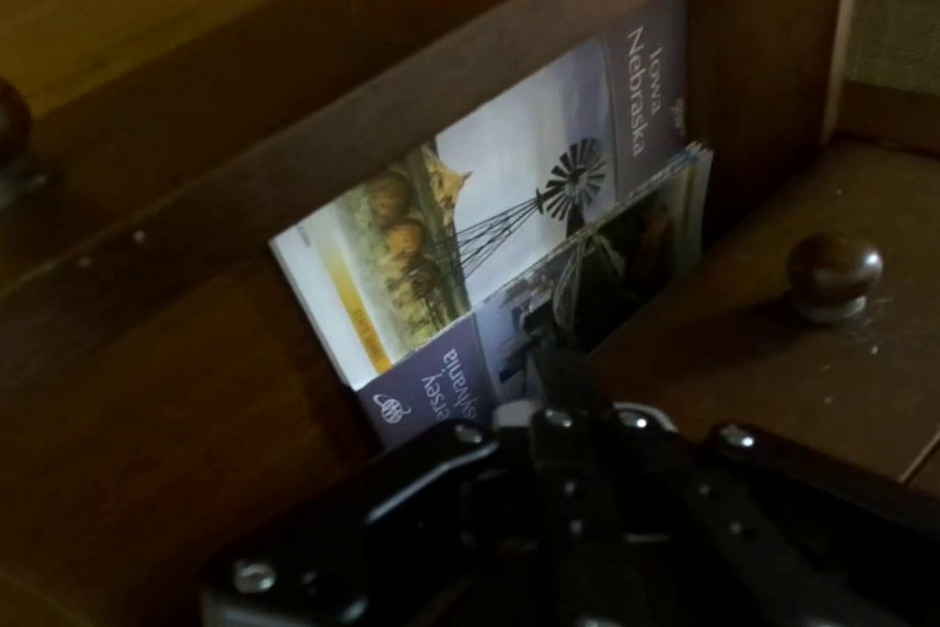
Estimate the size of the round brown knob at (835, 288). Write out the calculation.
Real size ≈ 3.0 cm
Opposite edges: (835, 233), (835, 322)
Apparent size = 322 − 233 = 89 px
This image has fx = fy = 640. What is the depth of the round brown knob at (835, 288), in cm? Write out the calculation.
Distance from the camera = focal length × real size ÷ apparent size = 640 × 3.0 ÷ 89 = 21.6 cm
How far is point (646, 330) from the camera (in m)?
0.243
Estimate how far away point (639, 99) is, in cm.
28.2
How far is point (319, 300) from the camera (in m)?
0.231
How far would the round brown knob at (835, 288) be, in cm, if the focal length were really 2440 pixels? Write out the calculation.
Distance from the camera = focal length × real size ÷ apparent size = 2440 × 3.0 ÷ 89 = 82.2 cm
